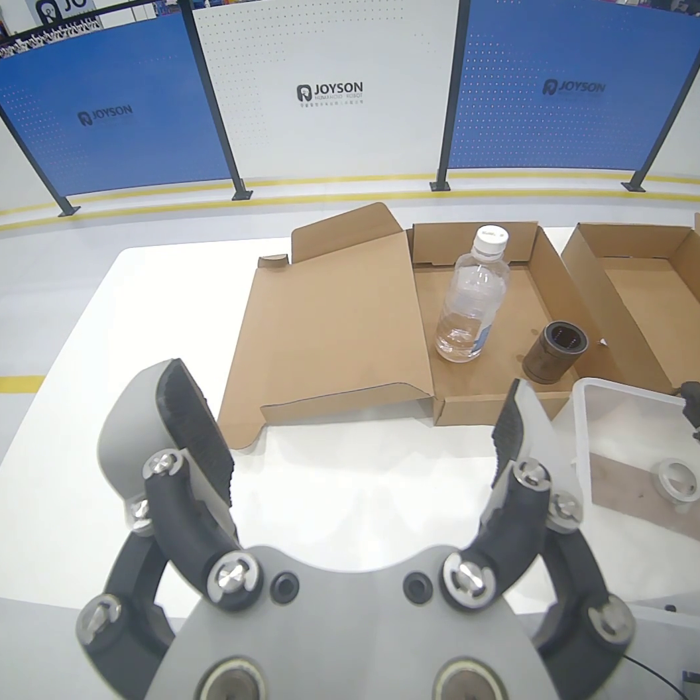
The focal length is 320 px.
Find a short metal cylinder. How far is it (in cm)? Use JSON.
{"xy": [561, 341], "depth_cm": 38.7}
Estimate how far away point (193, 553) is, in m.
0.067
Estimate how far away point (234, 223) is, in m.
2.101
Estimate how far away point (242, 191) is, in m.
2.334
